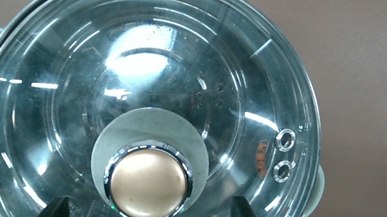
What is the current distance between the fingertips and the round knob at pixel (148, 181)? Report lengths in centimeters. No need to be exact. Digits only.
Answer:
3
